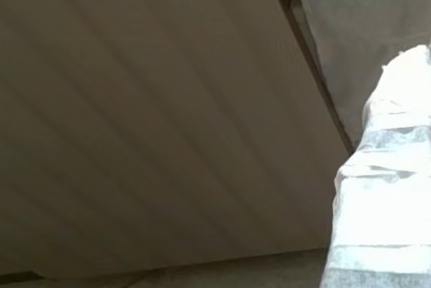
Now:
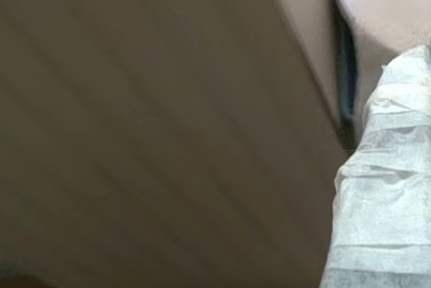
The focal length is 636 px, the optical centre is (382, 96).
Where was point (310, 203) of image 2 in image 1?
[243, 89]
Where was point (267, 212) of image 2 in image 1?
[187, 103]
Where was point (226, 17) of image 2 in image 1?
out of view
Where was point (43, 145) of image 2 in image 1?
out of view
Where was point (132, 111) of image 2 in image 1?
out of view
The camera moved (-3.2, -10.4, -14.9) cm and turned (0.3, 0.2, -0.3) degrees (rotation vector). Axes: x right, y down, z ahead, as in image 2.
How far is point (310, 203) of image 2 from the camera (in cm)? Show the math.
Same point in image 1: (243, 89)
Lens distortion: small
Without the rotation = (243, 89) rotated by (-0.3, -0.2, 0.3) degrees = (241, 92)
Shift in y = 92 − 203 = -111 px
Pixels from centre = 92 − 96 = -4 px
Depth = (focal length × move down − pixels from centre × move ahead) / shift = (636 × (-10.4) − (-4) × (-14.9)) / (-111) = (-6614.4 − 59.6) / (-111) = -6674 / (-111) = 60.1 cm
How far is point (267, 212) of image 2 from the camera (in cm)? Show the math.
Same point in image 1: (187, 103)
Lens distortion: small
Without the rotation = (187, 103) rotated by (-0.3, -0.2, 0.3) degrees = (185, 105)
Shift in y = 105 − 212 = -107 px
Pixels from centre = 105 − 96 = 9 px
Depth = (focal length × move down − pixels from centre × move ahead) / shift = (636 × (-10.4) − 9 × (-14.9)) / (-107) = (-6614.4 − (-134.1)) / (-107) = -6480.3 / (-107) = 60.6 cm
